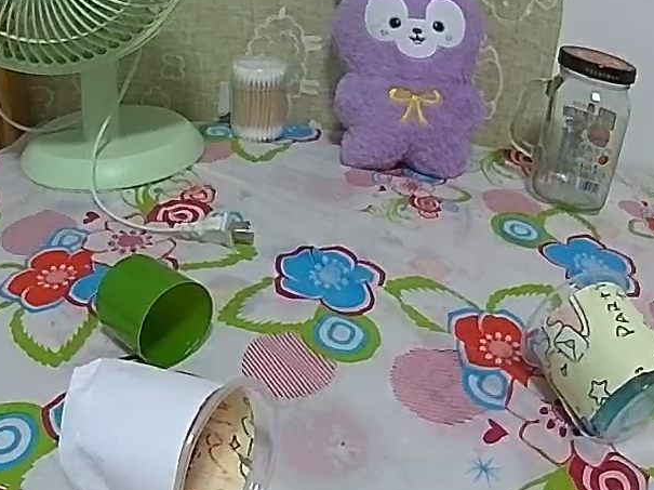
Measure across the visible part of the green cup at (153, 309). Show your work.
Real span ≈ 7.0 cm
Opposite edges: (105, 275), (201, 343)
Apparent span = √((201 − 105)² + (343 − 275)²) = 118 px
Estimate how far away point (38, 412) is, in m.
0.345
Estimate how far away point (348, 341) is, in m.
0.401
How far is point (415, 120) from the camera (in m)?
0.561
